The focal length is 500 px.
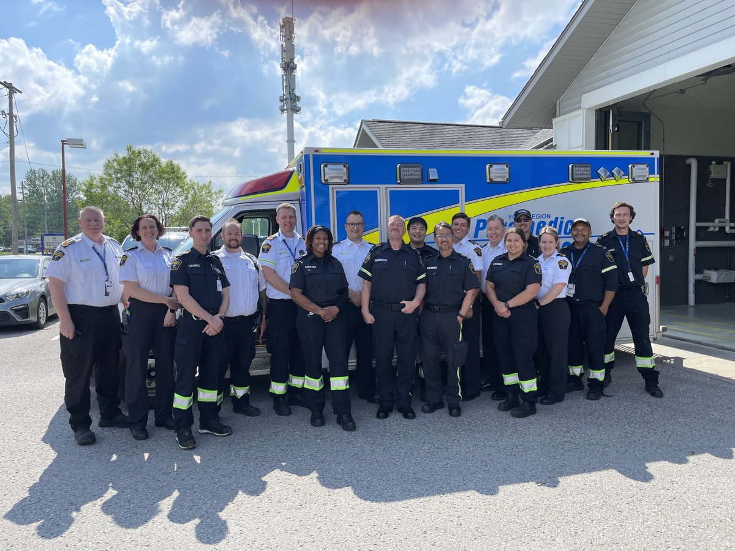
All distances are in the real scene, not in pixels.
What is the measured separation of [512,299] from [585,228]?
1135mm

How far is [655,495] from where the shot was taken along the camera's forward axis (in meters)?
3.11

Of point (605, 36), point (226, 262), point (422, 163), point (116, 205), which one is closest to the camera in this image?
point (226, 262)

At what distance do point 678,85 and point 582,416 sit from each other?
724 cm

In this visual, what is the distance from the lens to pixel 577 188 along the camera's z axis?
5582 millimetres

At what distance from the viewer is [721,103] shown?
33.2 ft

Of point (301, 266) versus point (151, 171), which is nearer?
point (301, 266)

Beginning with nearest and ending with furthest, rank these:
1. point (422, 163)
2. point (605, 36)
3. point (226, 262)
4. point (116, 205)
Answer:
point (226, 262)
point (422, 163)
point (605, 36)
point (116, 205)

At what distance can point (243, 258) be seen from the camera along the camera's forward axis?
14.2 feet

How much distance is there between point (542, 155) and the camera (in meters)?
5.45

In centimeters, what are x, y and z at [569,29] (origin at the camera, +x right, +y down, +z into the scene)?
(351, -426, 866)

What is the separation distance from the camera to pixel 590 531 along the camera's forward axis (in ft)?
8.95

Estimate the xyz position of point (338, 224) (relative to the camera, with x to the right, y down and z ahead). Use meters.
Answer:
(-0.29, -0.50, 4.91)

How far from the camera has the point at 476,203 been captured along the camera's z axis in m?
5.29

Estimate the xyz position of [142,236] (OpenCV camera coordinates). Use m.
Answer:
(-1.84, -0.32, 4.09)

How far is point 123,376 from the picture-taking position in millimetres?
4781

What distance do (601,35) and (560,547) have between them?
8.86 meters

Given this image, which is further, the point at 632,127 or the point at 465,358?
the point at 632,127

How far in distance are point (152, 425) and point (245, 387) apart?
864 millimetres

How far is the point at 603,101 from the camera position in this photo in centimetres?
885

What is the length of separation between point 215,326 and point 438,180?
2.67 meters

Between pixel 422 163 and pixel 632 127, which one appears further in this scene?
pixel 632 127

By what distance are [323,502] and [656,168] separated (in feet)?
17.4
